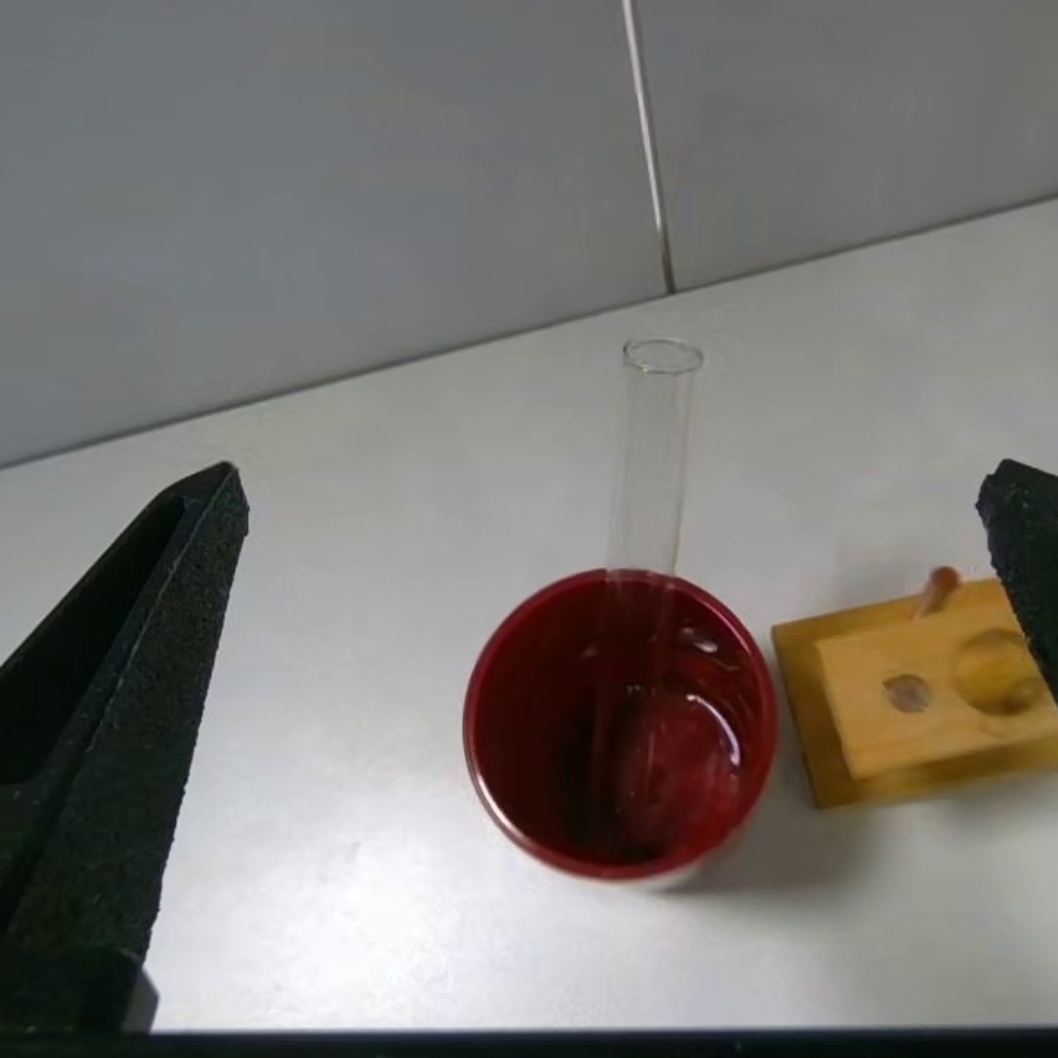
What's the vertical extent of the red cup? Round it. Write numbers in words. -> Nine centimetres
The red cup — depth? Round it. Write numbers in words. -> Thirty-two centimetres
